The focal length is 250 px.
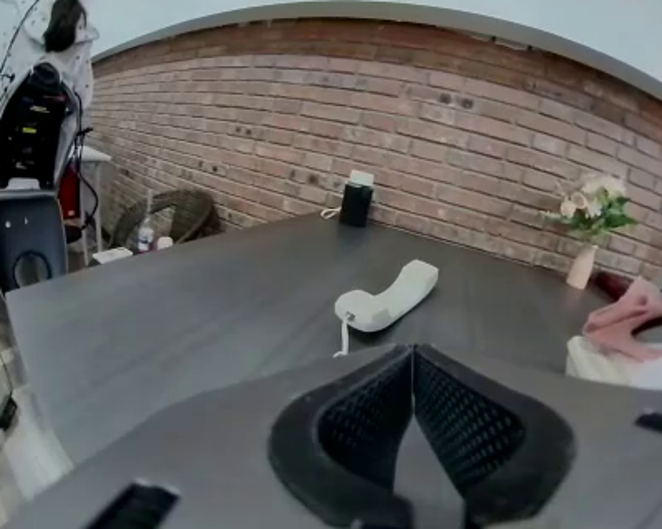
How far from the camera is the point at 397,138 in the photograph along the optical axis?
698 millimetres

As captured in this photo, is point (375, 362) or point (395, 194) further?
point (395, 194)

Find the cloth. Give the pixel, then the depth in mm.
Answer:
[629, 314], 109 mm

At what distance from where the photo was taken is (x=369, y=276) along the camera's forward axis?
1.416ft

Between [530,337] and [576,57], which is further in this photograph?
[576,57]

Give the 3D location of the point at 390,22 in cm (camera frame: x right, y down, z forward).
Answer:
(14.0, -79.8, 58.2)

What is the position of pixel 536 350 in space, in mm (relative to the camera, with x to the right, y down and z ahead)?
(261, 130, 257)

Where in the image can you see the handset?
(385, 299)

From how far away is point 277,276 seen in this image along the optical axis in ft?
1.26

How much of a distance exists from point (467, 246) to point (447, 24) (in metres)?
0.71

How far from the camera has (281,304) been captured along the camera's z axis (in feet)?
1.05

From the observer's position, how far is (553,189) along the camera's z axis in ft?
1.72

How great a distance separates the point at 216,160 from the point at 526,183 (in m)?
1.22

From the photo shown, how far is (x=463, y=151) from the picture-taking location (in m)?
0.62

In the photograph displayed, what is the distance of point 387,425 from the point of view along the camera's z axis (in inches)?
3.64

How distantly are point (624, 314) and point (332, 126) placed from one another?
88.1 centimetres

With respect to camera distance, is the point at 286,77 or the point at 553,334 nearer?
the point at 553,334

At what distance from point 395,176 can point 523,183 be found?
0.41 meters

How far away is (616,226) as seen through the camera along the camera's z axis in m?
0.37
